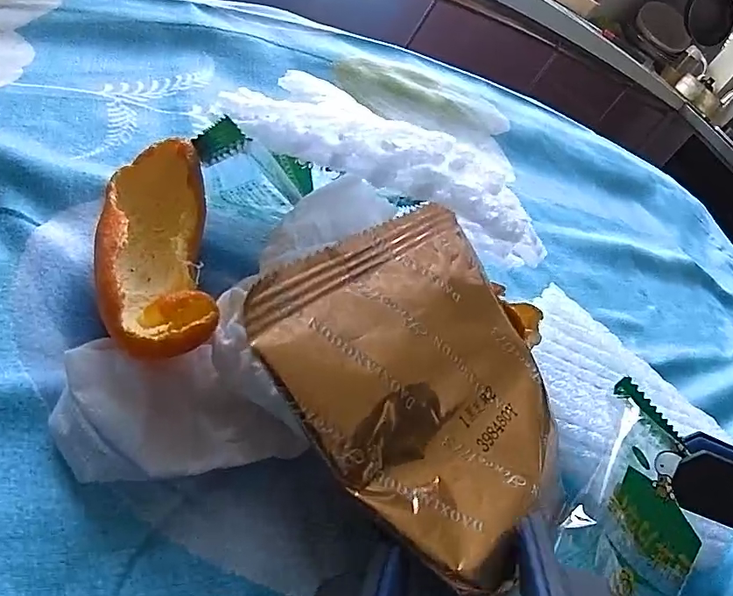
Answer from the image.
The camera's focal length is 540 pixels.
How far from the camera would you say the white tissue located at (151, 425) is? It's 10.3 centimeters away.
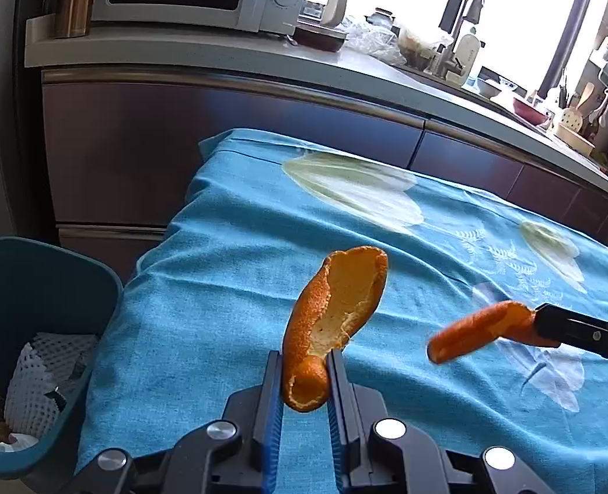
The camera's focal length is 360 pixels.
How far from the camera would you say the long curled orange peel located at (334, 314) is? It's 13.0 centimeters away.
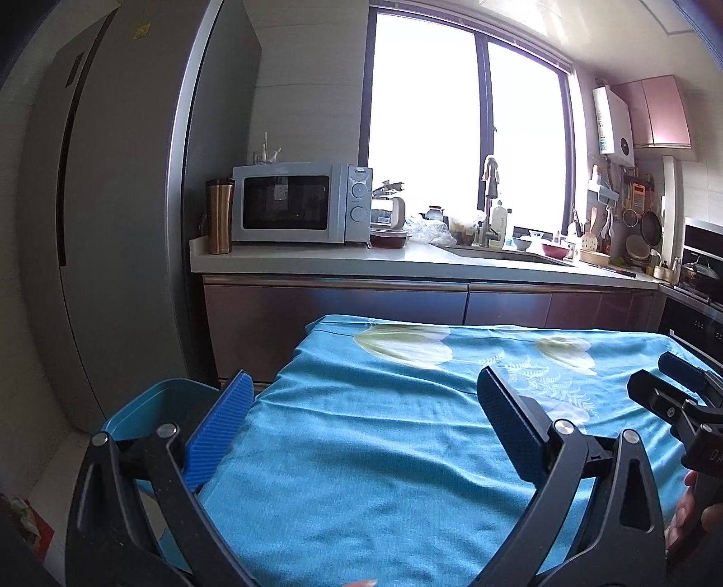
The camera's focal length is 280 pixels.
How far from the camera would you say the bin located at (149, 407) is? It's 30.5 centimeters away.
